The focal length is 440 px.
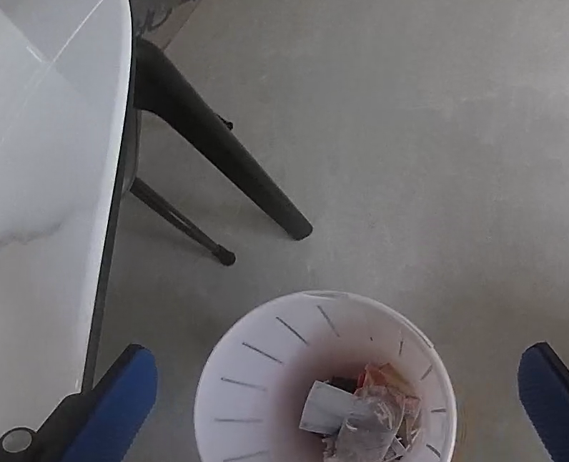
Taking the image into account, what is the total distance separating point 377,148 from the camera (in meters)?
1.084

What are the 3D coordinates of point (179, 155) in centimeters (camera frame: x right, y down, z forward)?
(-31.8, -22.5, 129.1)

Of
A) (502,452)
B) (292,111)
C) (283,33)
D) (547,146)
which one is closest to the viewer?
(502,452)

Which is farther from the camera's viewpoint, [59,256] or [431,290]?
[431,290]

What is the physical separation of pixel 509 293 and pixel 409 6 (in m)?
0.971

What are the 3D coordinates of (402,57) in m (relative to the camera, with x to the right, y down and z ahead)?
(0.334, -0.508, 1.183)

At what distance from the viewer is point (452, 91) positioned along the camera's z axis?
1083mm

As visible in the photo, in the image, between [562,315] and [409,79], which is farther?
[409,79]

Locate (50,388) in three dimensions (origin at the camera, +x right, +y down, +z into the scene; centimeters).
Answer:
(-13.9, 9.1, 22.0)

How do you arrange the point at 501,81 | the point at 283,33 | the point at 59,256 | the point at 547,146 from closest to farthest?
1. the point at 59,256
2. the point at 547,146
3. the point at 501,81
4. the point at 283,33

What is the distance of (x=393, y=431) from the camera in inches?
19.43

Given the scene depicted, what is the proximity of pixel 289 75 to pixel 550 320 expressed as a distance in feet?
3.253

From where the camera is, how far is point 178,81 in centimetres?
56.9

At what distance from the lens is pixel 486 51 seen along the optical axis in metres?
1.102

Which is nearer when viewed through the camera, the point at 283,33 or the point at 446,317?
the point at 446,317

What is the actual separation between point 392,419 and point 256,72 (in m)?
1.142

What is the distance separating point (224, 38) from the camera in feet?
4.826

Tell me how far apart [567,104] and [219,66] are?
108.9cm

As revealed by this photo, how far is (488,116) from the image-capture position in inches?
40.17

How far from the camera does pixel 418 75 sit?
44.82 inches

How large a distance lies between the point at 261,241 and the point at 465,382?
0.577 m

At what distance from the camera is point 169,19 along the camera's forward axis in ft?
5.441

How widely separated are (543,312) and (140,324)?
0.972 metres
